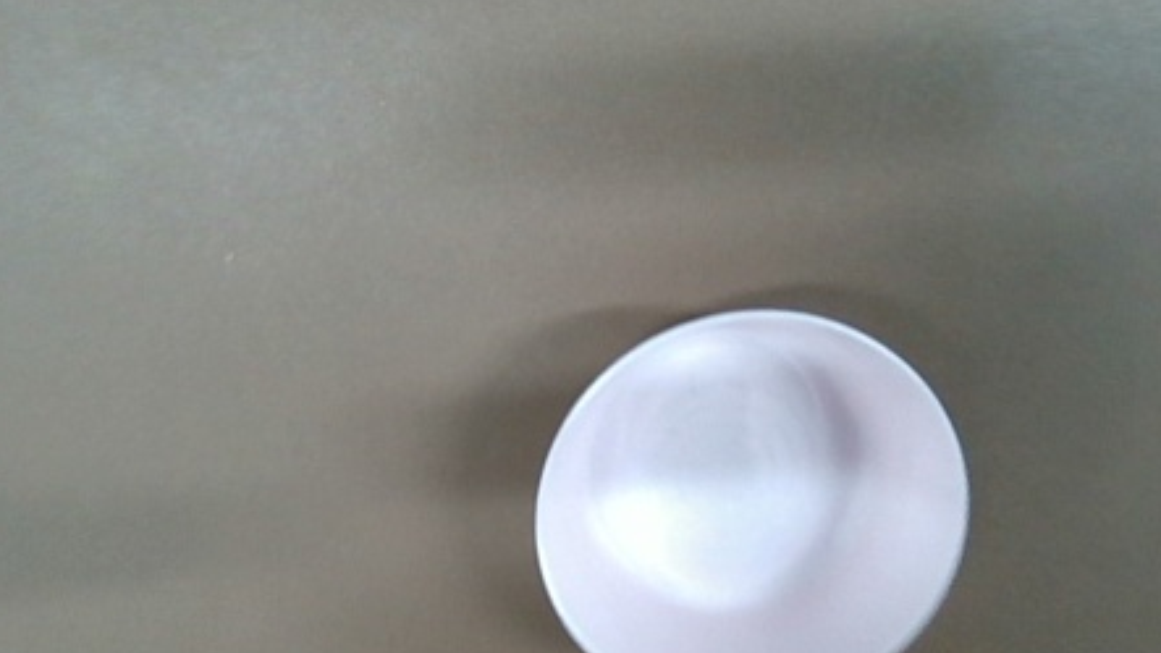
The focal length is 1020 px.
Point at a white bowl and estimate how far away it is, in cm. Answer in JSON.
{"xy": [753, 496], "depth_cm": 31.6}
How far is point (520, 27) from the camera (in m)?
0.280
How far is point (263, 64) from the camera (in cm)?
28.1
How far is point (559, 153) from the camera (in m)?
0.290
